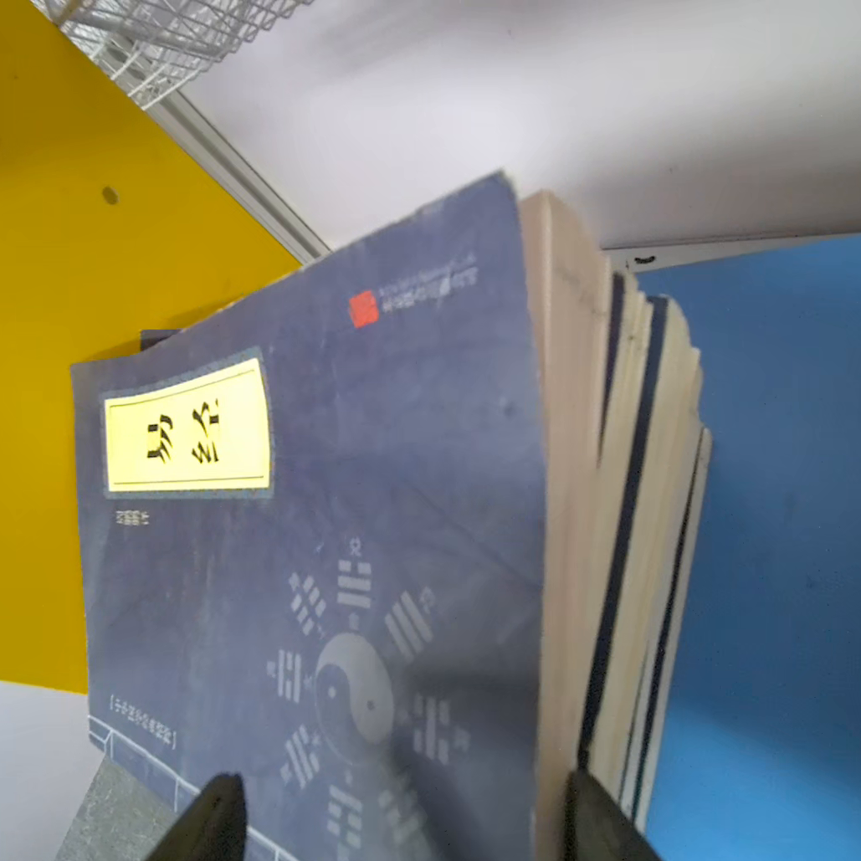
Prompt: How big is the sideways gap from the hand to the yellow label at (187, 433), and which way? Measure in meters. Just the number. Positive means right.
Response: -0.056

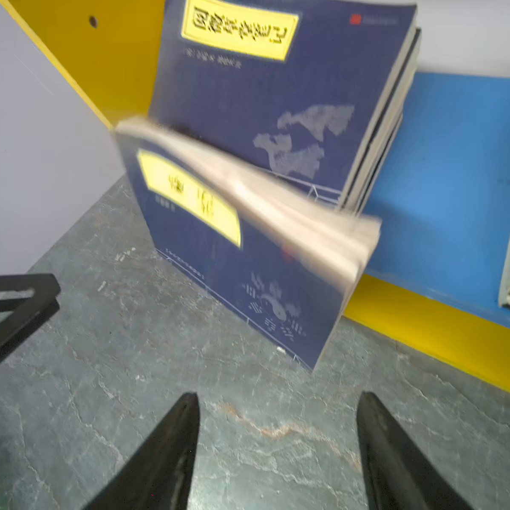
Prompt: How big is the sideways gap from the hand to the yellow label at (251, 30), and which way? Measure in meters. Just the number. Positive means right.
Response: -0.016

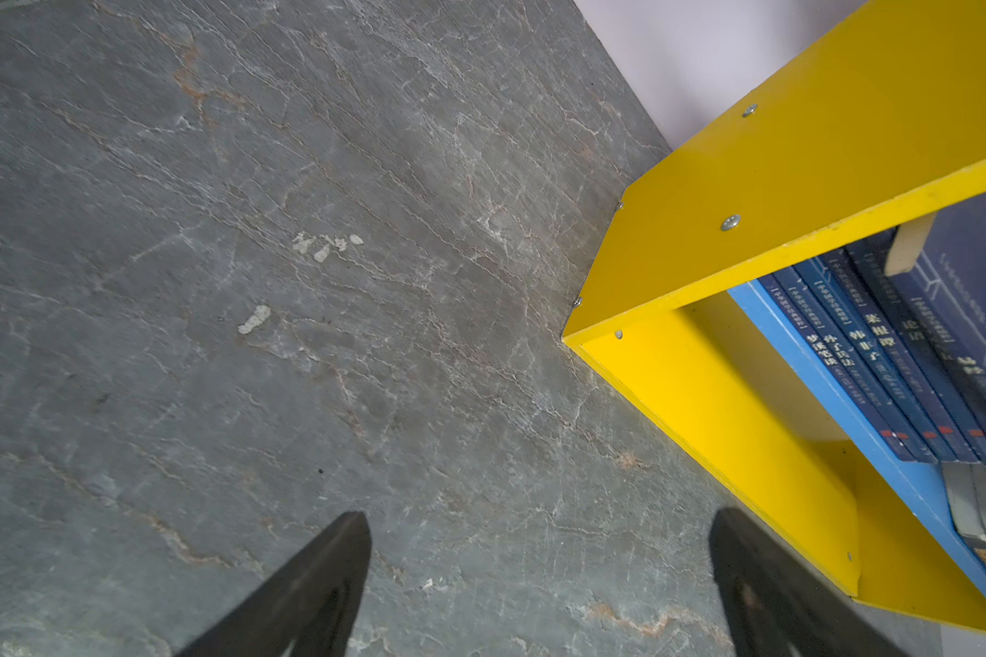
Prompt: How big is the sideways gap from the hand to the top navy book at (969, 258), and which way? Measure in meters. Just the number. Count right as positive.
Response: 0.206

